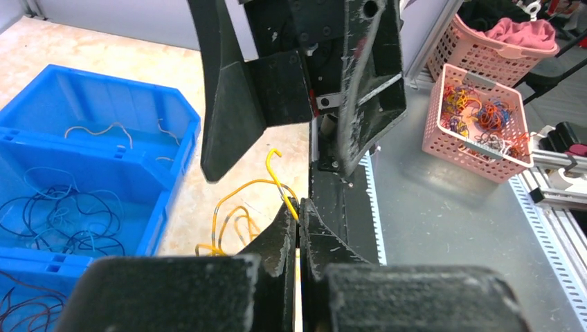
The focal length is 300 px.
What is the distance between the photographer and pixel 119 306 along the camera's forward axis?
0.103 feet

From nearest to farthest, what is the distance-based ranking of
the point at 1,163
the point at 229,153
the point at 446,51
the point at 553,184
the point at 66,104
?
the point at 229,153
the point at 1,163
the point at 66,104
the point at 553,184
the point at 446,51

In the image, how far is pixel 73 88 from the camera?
0.50 metres

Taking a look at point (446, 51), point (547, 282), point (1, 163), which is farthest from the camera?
point (446, 51)

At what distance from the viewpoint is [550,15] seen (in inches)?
164.74

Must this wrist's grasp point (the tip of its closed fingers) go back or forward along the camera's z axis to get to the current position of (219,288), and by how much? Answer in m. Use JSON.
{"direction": "back", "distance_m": 0.117}

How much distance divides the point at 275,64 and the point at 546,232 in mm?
708

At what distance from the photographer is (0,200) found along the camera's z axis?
40.2 centimetres

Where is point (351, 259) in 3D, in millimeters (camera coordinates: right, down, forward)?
(13, 23, 73)

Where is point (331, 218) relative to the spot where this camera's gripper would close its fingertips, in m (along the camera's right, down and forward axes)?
(0.059, 0.074, 0.386)

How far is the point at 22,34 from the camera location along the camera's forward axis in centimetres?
66.9

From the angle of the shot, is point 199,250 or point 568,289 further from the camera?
point 568,289

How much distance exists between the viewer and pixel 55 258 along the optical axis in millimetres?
309

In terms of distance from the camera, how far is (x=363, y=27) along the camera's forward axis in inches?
5.50

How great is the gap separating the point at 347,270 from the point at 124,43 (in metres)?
0.87

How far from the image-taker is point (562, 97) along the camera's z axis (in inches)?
112.98

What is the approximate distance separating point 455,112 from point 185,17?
0.72 metres

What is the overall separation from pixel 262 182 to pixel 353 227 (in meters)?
0.18

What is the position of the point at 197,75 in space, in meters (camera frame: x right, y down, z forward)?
(-0.238, -0.215, 0.705)

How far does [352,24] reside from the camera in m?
0.14

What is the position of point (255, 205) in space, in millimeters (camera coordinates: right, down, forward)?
(-74, 70, 524)

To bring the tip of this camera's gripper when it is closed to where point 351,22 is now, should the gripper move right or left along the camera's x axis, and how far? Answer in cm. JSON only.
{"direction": "right", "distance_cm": 2.5}

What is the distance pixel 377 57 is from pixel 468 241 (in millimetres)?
522

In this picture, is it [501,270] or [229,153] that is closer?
[229,153]

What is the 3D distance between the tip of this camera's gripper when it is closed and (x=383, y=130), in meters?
0.06

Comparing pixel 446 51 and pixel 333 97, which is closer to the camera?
pixel 333 97

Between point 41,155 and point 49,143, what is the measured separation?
2.4cm
